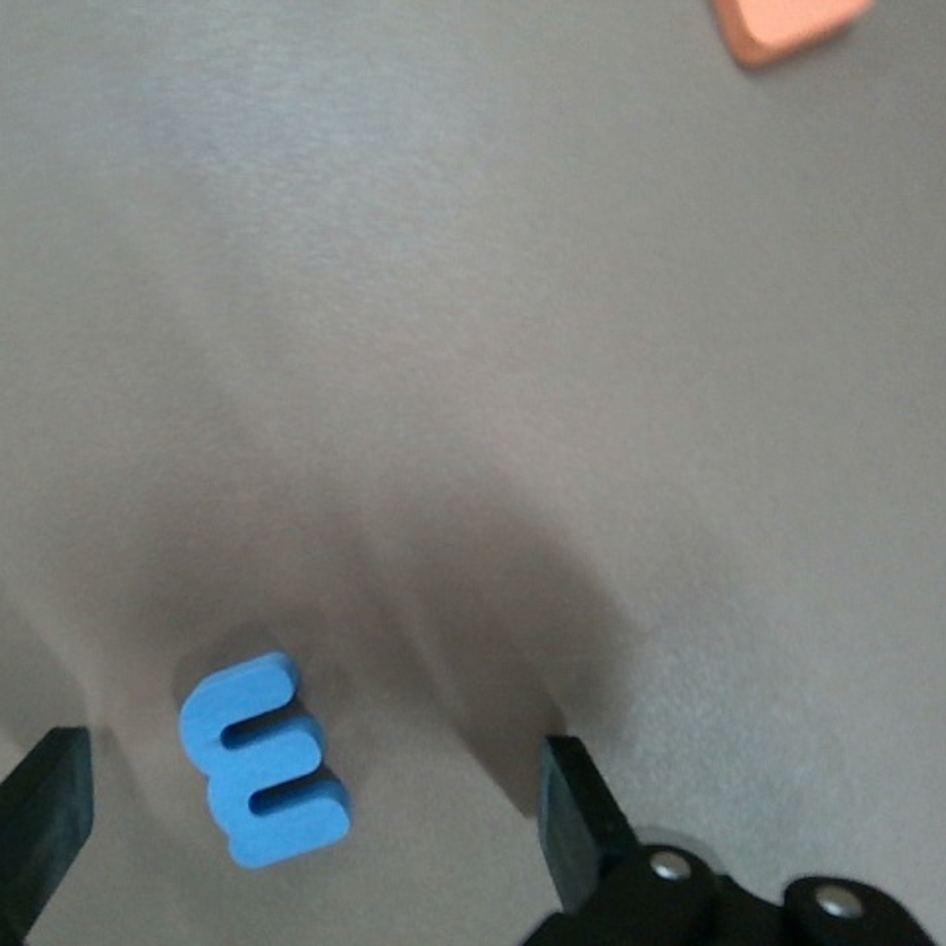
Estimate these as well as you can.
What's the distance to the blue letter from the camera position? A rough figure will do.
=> Roughly 14 centimetres.
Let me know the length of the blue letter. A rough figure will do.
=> Roughly 4 centimetres.
